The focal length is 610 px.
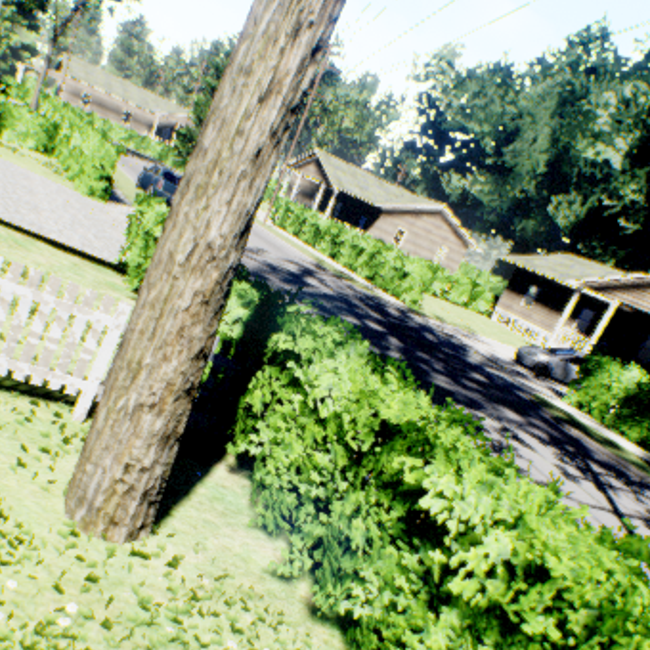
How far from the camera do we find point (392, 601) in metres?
4.45

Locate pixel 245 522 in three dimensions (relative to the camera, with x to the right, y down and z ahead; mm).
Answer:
(-854, 2131, 6272)

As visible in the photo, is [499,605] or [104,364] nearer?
[499,605]

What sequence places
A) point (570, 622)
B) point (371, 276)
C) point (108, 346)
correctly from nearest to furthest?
point (570, 622) → point (108, 346) → point (371, 276)

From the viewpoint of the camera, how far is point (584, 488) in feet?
43.3

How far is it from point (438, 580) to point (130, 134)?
237 feet

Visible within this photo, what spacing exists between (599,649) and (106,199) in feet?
77.1

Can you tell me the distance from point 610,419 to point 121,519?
67.7ft

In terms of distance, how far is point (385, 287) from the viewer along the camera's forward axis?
35.2 metres

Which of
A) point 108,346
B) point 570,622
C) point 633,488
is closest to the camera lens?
point 570,622

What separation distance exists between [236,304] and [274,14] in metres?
4.26

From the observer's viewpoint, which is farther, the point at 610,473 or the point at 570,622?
the point at 610,473

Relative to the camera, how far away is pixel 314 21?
4502 mm

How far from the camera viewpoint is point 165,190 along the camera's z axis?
29381 mm

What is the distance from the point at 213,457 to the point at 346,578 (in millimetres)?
3038

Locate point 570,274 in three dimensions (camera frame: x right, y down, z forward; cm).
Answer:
(1690, -316, 4445)

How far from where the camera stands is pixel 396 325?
24.7 m

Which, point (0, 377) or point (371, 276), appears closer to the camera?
point (0, 377)

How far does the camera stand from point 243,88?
4528 millimetres

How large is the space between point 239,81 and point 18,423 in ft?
13.6

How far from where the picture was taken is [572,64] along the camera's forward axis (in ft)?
275

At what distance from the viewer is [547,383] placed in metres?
27.1

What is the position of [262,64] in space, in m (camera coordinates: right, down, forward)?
(-0.44, -1.76, 4.49)
